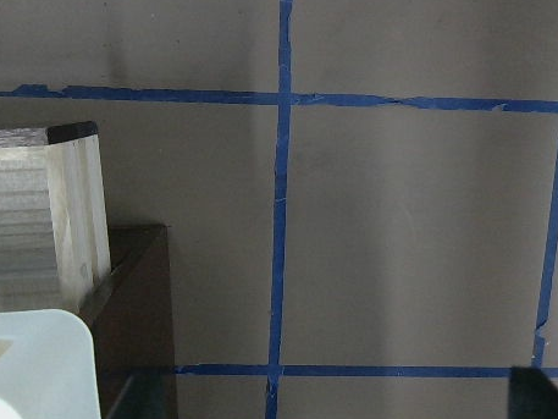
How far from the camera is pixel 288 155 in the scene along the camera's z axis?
1.538ft

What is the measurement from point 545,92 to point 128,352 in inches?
14.92

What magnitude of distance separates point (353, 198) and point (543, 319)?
0.680ft

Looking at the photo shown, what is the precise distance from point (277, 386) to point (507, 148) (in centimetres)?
29.0

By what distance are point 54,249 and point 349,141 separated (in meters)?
0.241

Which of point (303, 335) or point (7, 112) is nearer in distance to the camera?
point (7, 112)

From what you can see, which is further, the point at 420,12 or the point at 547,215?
the point at 547,215

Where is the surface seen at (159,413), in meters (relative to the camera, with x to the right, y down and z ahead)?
(-0.029, 0.050, 0.143)

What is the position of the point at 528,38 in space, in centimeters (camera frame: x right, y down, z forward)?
(20.4, -14.0, 45.0)

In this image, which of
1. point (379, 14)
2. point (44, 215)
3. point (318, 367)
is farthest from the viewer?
point (318, 367)

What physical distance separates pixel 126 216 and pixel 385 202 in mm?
219

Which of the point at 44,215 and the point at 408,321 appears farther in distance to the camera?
the point at 408,321

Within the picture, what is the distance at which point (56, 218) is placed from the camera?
13.80 inches

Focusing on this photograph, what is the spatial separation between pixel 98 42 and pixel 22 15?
6.1cm

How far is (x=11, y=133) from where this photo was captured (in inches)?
12.57

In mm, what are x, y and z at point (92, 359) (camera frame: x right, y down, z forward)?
(-88, 70, 273)

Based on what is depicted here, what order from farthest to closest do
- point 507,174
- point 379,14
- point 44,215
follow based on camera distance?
1. point 507,174
2. point 379,14
3. point 44,215

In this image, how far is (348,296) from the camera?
0.498m

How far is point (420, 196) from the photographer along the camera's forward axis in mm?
479

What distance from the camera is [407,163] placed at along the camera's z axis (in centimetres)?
47.2

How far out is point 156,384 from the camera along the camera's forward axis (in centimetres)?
14.3

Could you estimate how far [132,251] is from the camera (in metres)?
0.407

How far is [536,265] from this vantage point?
1.624 feet
